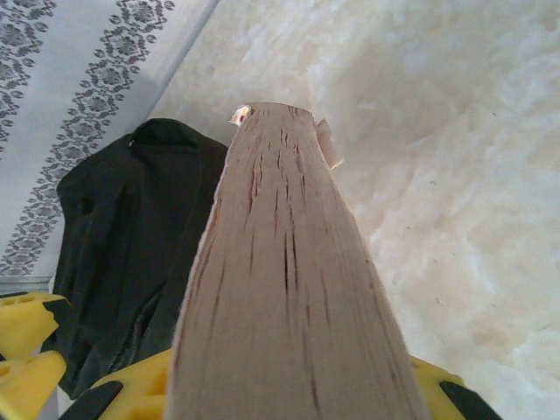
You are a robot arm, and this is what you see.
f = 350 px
What distance is the spot at pixel (543, 42) from the camera at?
=> Approximately 22.7 cm.
Tell me which of the spot at pixel (474, 325) and the spot at pixel (430, 69) sits nearer to the lens.
=> The spot at pixel (474, 325).
Say the depth of the spot at pixel (82, 26).
=> Approximately 49.0 cm.
Give the depth of the spot at pixel (357, 206) relative to the camera.
=> Approximately 30.6 cm.
What's the camera depth reading for the spot at pixel (128, 54)?
=> Approximately 54.6 cm.
What's the distance to the spot at pixel (46, 326) from the camera position?
=> Approximately 26.6 cm.
